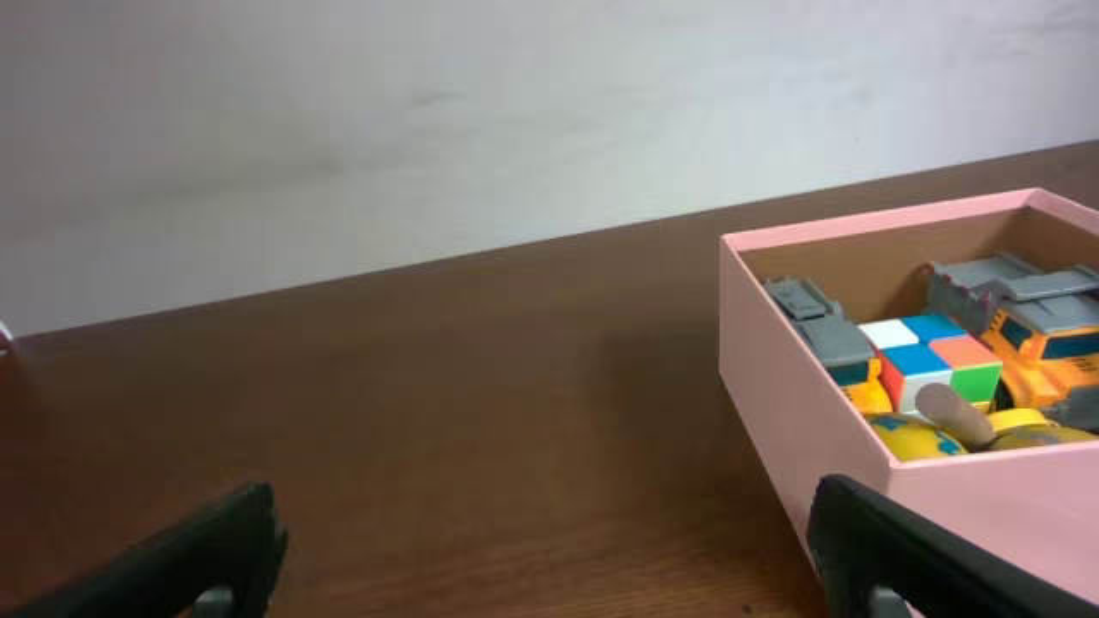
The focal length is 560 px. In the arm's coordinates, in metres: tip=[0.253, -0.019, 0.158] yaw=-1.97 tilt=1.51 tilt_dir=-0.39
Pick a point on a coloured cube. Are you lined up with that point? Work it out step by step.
Coloured cube: at (933, 327)
Spot straight below the gripper: below the image
Offset right in the image ~ 0.201 m
Offset up in the image ~ 0.199 m
Image right, in the arm's axes = (cos(yaw), sin(yaw)) = (cos(-1.97), sin(-1.97)) = (-0.389, -0.921)
Image up, in the arm's axes = (-sin(yaw), cos(yaw)) = (0.921, -0.389)
Move = offset right * image right + offset up * image up = 0.201 * (-0.389, -0.921) + 0.199 * (0.921, -0.389) = (0.105, -0.263) m
Target = tip + move = (0.253, -0.019) + (0.105, -0.263) = (0.358, -0.282) m
Length of the move = sqrt(0.105**2 + (-0.263)**2) = 0.283 m
Lined up (within 0.02 m)? 0.283 >= 0.02, so no
